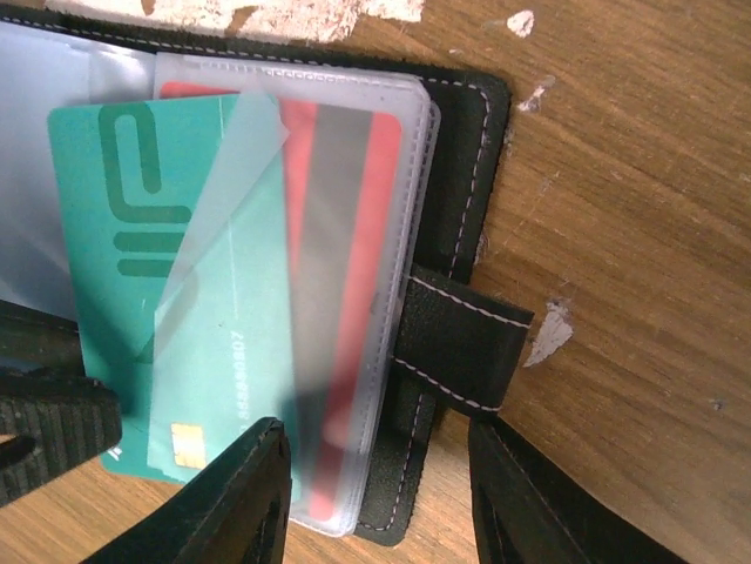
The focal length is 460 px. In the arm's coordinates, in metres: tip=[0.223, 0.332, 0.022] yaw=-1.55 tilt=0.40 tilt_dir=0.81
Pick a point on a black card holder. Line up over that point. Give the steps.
Black card holder: at (462, 373)
Going straight down, the gripper lands at: (379, 441)
Error right in the picture ≈ 0.017 m
Error up in the picture ≈ 0.019 m
Picture right, in the arm's axes = (cos(yaw), sin(yaw)) = (cos(-1.55), sin(-1.55)) = (0.021, -1.000)
Picture up, in the arm's axes = (-sin(yaw), cos(yaw)) = (1.000, 0.021)
Move = error right × picture right + error up × picture up = 0.017 × (0.021, -1.000) + 0.019 × (1.000, 0.021) = (0.019, -0.017) m
Goal = tip + move = (0.223, 0.332) + (0.019, -0.017) = (0.242, 0.315) m
Distance to move = √(0.019² + (-0.017)²) = 0.025 m
Already lined up (within 0.02 m)? 0.025 ≥ 0.02, so no
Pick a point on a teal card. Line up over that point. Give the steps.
Teal card: at (170, 185)
Going straight down, the gripper lands at: (379, 441)
Error right in the picture ≈ -0.042 m
Error up in the picture ≈ 0.054 m
Picture right, in the arm's axes = (cos(yaw), sin(yaw)) = (cos(-1.55), sin(-1.55)) = (0.021, -1.000)
Picture up, in the arm's axes = (-sin(yaw), cos(yaw)) = (1.000, 0.021)
Move = error right × picture right + error up × picture up = -0.042 × (0.021, -1.000) + 0.054 × (1.000, 0.021) = (0.053, 0.043) m
Goal = tip + move = (0.223, 0.332) + (0.053, 0.043) = (0.276, 0.375) m
Distance to move = √(0.053² + 0.043²) = 0.068 m
Already lined up (within 0.02 m)? 0.068 ≥ 0.02, so no
